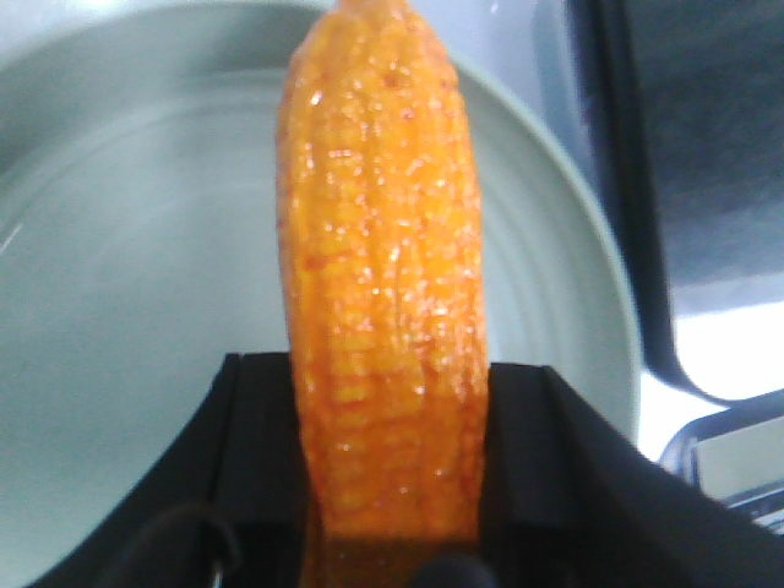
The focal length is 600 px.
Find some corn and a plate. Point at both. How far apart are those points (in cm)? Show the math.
Corn: pixel (382, 270), depth ≈ 9.0 cm
Plate: pixel (135, 246), depth ≈ 16.1 cm
Gap across the image ≈ 6.7 cm
Depth gap = 16.1 - 9.0 = 7.1 cm
Distance = sqrt(gap across the image^2 + depth gap^2) = sqrt(6.7^2 + 7.1^2) = 9.8 cm
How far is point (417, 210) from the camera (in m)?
0.093
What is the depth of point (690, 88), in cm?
16.1
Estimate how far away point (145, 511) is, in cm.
7.5
